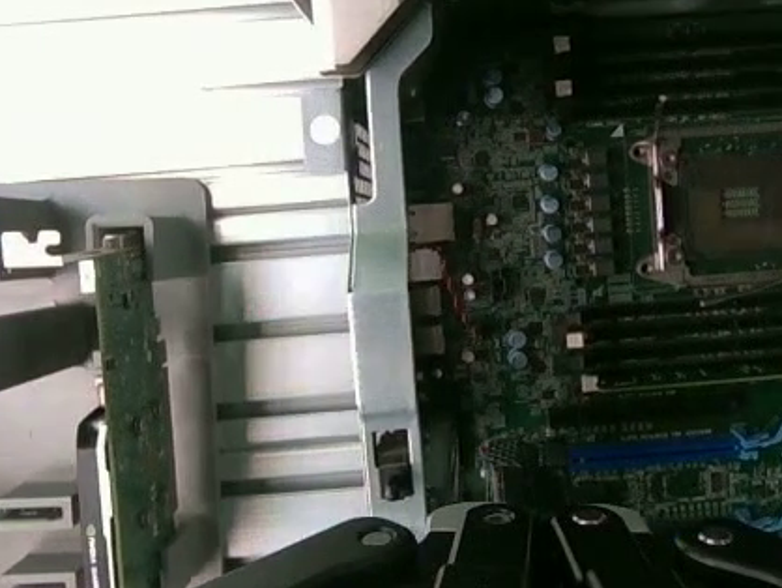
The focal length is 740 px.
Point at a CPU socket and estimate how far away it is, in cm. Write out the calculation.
Pixel: (738, 190)
Opposite edges: (726, 126), (736, 283)
Size in pixels = √((736 − 726)² + (283 − 126)²) = 157 px
True size ≈ 7.5 cm
Depth = focal length × true size / size in pixels = 740 × 7.5 / 157 = 35.4 cm
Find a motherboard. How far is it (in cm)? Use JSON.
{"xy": [721, 246], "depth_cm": 35.2}
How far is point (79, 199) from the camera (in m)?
0.362
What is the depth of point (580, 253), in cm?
35.2
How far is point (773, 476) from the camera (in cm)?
35.7
